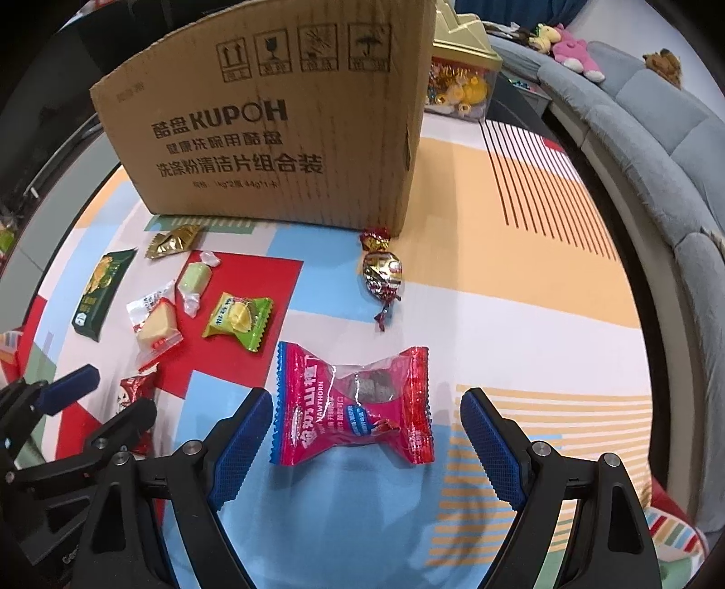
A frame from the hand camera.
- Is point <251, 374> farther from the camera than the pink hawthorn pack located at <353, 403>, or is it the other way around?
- Point <251, 374>.
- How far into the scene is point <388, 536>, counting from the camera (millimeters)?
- Around 104 mm.
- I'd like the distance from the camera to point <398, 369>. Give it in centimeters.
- Around 12.3 cm.
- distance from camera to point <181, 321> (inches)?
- Around 6.0 in.
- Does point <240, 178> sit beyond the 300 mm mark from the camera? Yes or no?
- No.
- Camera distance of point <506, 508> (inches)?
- Around 4.2 in.
